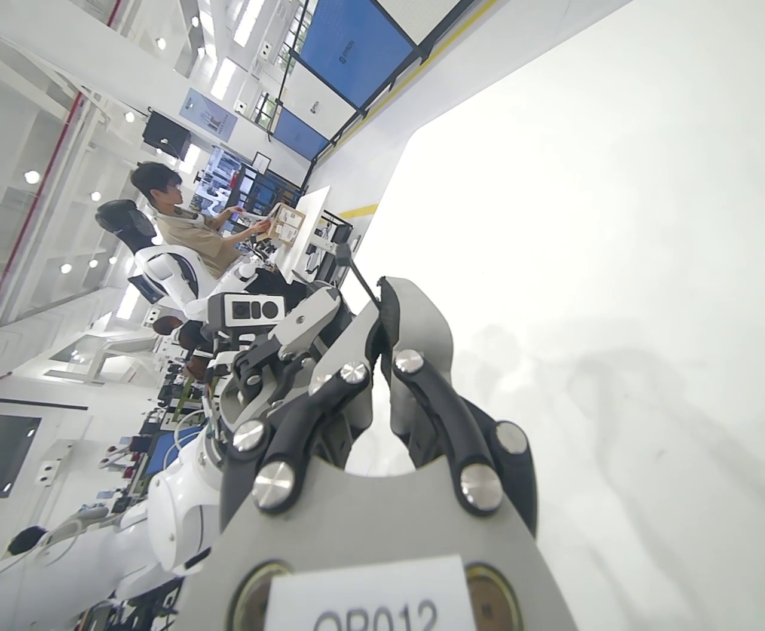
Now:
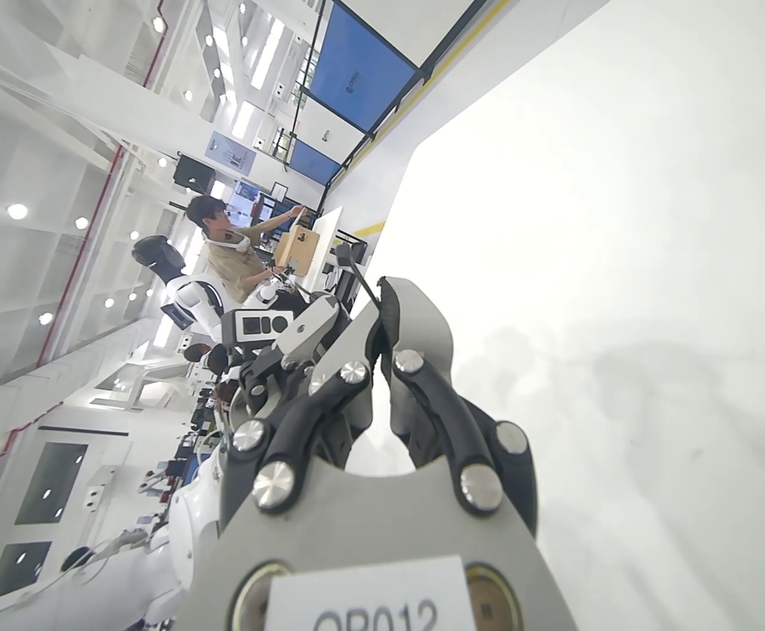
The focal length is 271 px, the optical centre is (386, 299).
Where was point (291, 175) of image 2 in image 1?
[275, 146]
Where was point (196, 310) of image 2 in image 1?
[168, 284]
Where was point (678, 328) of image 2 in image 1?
[656, 339]
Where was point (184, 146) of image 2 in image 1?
[156, 101]
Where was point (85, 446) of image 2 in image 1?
[37, 419]
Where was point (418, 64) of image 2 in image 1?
[417, 42]
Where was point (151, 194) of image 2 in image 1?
[116, 152]
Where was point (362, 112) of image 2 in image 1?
[354, 86]
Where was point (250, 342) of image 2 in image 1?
[239, 327]
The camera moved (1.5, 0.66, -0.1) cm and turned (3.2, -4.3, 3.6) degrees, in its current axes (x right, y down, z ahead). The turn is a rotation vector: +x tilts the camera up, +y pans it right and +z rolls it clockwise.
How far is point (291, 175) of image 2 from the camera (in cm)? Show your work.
Match in image 1: (275, 146)
Lens distortion: small
Corrected for the turn = (275, 146) rotated by (-3.2, 4.3, -3.6) degrees = (292, 175)
Disparity in x = 292 - 291 = 1 px, too small to triangulate
Depth: about 440.0 cm
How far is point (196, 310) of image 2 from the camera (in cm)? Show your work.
Match in image 1: (168, 284)
Lens distortion: small
Corrected for the turn = (168, 284) rotated by (-3.2, 4.3, -3.6) degrees = (200, 312)
Disparity in x = 200 - 196 = 4 px, too small to triangulate
Depth: about 138.0 cm
